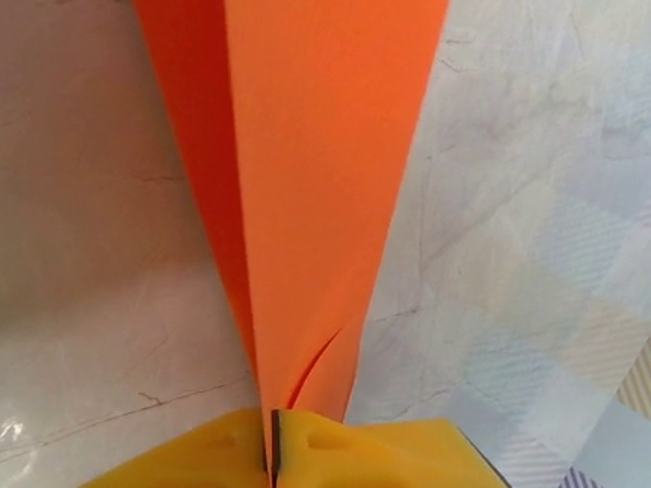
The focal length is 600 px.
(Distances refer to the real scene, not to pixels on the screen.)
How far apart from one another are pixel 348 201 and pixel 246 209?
0.030m

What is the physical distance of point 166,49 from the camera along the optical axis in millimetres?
85

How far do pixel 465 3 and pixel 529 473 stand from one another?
430mm

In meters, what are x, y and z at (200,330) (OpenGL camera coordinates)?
(-0.027, -0.019, -0.127)

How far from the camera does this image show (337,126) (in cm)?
11.5

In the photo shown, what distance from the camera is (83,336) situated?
0.343 feet

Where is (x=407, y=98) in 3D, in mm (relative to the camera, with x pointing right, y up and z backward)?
(18, 32, -132)

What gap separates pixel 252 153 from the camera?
100 mm

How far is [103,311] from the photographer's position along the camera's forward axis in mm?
105

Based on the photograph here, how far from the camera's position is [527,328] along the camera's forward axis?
299 mm

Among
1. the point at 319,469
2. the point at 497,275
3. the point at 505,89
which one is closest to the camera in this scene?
the point at 319,469

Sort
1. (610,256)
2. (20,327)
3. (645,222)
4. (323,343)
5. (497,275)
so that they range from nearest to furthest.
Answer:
(20,327), (323,343), (497,275), (610,256), (645,222)

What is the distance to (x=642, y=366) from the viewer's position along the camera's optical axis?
63.4 cm

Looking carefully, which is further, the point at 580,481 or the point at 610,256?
the point at 580,481

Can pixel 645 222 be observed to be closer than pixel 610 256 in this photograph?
No

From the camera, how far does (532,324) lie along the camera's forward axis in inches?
11.83

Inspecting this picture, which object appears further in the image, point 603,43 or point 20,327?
point 603,43

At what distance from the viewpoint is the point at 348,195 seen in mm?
128

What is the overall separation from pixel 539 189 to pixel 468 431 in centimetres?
13.8

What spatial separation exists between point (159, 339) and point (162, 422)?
2.5cm

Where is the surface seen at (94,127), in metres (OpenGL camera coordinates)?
(-0.036, 0.018, -0.088)

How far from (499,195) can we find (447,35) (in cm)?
7.7

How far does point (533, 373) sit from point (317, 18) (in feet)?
0.967
